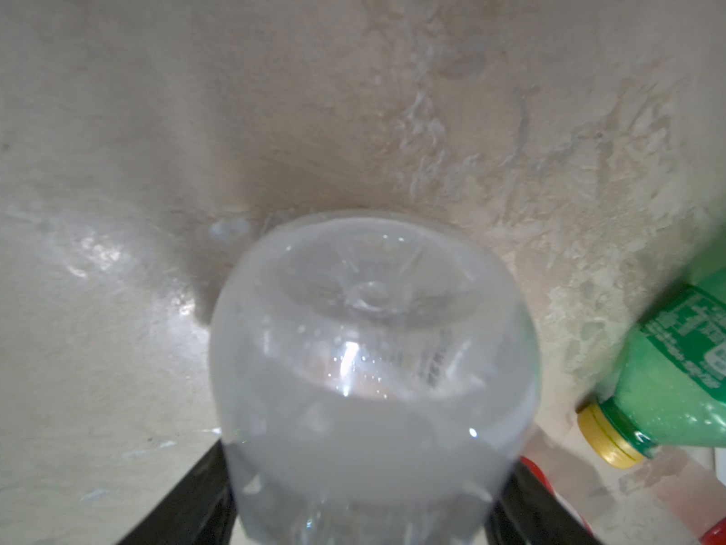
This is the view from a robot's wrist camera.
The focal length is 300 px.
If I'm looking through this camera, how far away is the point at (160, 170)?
Approximately 76 millimeters

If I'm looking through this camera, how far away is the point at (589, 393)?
Approximately 185 millimeters

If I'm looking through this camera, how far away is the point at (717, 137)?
Approximately 122 millimeters

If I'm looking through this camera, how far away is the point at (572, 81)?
Approximately 95 millimeters

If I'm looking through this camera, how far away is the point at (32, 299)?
Approximately 81 millimeters

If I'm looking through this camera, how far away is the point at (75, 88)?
Approximately 64 millimeters

